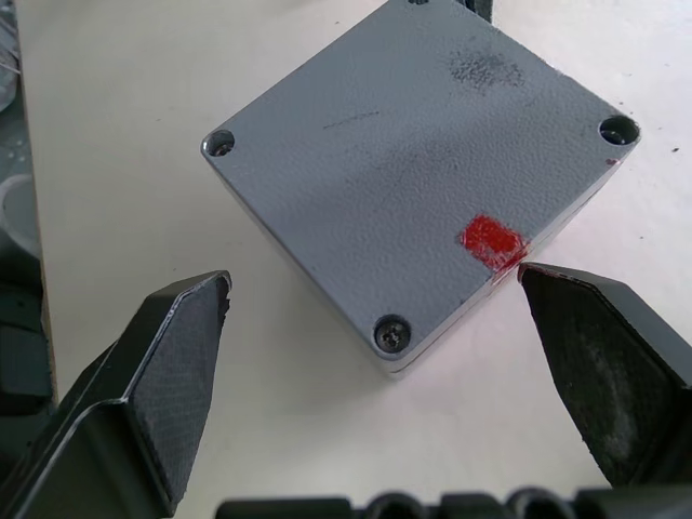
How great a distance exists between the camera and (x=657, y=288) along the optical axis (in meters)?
0.130

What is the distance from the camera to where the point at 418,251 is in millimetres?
88

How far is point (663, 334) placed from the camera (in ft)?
0.211

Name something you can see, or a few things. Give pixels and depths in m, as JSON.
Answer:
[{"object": "lid", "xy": [416, 195], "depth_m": 0.093}]

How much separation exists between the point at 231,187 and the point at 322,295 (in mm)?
34

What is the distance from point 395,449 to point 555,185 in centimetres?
8.5

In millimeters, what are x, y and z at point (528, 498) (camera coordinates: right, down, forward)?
(23, 30, 52)

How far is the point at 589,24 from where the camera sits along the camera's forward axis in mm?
171

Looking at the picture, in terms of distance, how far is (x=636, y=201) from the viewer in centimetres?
14.1

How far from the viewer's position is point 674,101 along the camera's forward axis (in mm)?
153

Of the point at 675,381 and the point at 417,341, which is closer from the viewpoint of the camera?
the point at 675,381

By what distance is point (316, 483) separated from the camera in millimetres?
123

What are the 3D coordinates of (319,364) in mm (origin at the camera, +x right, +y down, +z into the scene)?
(-8, 33, 131)

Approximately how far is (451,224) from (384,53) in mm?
53

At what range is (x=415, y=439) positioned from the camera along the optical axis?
124 mm

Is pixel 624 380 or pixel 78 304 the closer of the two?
pixel 624 380

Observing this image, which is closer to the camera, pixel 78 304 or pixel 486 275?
pixel 486 275

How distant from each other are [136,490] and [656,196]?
0.545 ft
